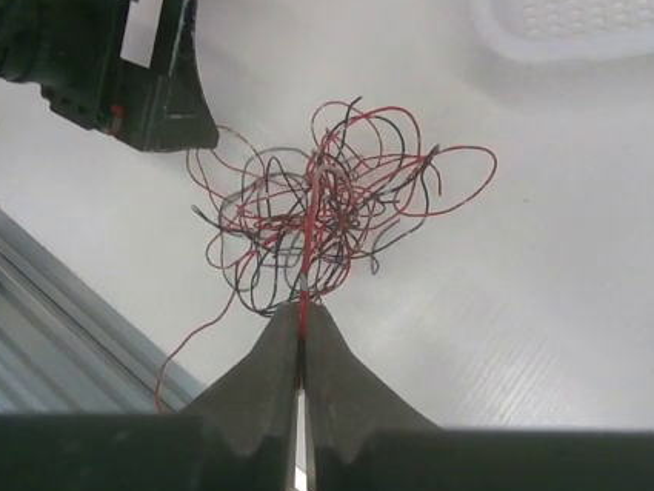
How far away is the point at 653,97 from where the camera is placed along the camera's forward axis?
0.448 metres

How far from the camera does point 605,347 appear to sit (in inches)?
17.07

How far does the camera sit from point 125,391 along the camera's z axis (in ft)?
1.605

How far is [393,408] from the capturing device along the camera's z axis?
0.272 ft

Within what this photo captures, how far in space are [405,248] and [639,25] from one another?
24.0cm

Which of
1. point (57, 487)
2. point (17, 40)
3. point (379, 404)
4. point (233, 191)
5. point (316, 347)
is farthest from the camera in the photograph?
point (233, 191)

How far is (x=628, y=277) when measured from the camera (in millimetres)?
436

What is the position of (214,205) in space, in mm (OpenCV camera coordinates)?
(-95, -35, 501)

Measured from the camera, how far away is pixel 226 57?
521 mm

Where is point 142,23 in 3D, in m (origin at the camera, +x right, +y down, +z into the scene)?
(-0.116, -0.139, 0.367)

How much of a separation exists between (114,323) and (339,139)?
246mm

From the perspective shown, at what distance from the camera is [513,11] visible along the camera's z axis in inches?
18.36

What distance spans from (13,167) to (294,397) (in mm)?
543

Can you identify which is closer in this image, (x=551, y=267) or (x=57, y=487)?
(x=57, y=487)

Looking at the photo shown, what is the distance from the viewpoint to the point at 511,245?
456 millimetres

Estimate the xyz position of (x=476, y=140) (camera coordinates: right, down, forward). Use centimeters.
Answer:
(11.6, -8.3, 47.2)

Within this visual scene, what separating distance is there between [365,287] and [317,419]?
39.1 cm

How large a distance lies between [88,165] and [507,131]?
359 mm

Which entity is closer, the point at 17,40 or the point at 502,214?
the point at 17,40

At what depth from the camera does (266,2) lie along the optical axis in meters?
0.523

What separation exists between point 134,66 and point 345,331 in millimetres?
245

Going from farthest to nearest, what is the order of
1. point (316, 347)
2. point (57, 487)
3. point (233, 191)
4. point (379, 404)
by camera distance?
point (233, 191) > point (316, 347) > point (379, 404) > point (57, 487)
